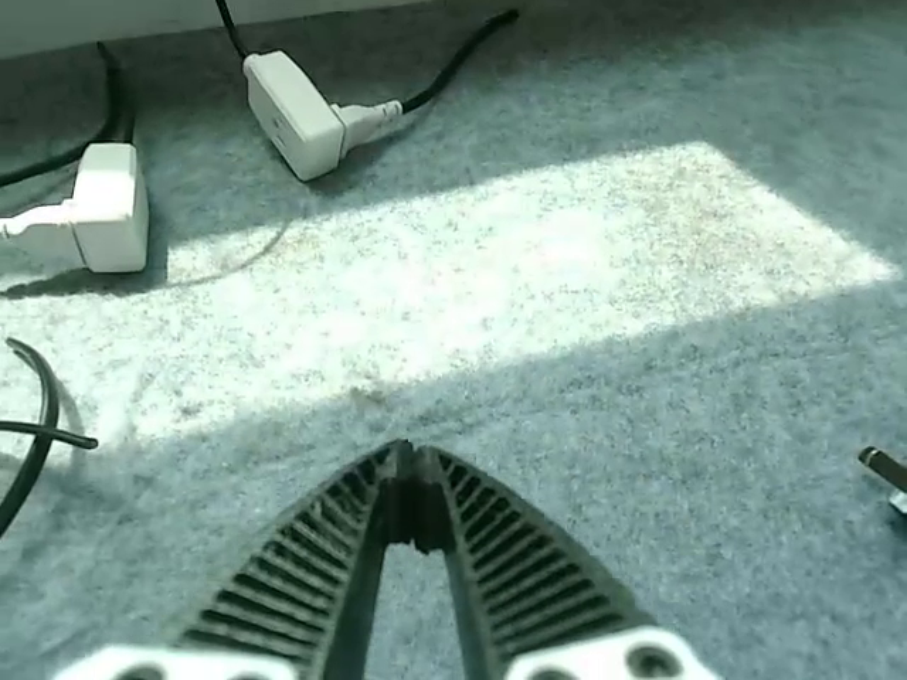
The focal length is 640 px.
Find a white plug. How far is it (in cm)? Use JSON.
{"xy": [313, 133], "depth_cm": 27.1}
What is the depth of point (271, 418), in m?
0.215
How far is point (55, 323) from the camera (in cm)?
24.2
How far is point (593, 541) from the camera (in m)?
0.190
